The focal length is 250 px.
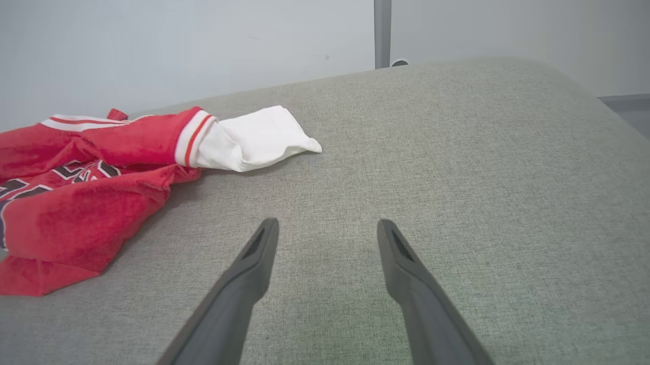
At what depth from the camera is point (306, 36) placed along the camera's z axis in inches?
19.69

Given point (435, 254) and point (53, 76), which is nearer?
point (435, 254)

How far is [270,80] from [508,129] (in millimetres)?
468

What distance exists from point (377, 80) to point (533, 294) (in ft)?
0.919

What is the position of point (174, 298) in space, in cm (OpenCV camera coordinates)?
(-10.6, 8.4, 17.7)

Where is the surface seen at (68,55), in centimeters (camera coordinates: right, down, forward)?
(-51.6, -25.5, 48.4)

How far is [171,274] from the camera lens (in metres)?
0.188

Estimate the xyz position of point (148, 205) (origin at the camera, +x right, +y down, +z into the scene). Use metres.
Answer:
(-0.140, 0.019, 0.199)

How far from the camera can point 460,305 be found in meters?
0.150

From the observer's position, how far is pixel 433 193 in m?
0.200

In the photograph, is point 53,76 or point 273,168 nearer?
point 273,168

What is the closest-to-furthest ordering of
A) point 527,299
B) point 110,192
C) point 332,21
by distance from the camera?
point 527,299 → point 110,192 → point 332,21

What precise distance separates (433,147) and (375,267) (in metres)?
0.128

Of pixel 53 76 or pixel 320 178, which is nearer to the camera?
pixel 320 178

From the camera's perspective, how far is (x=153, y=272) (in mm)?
191

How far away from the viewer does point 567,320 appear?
0.453ft

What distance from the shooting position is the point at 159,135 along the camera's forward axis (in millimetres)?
210

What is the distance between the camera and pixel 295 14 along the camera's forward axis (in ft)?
1.547

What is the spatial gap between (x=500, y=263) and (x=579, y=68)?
74.9 centimetres

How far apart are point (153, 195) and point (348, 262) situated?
6.29 inches

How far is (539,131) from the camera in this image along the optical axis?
234 millimetres

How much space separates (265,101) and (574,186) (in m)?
0.334

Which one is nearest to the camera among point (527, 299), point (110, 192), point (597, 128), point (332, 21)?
point (527, 299)
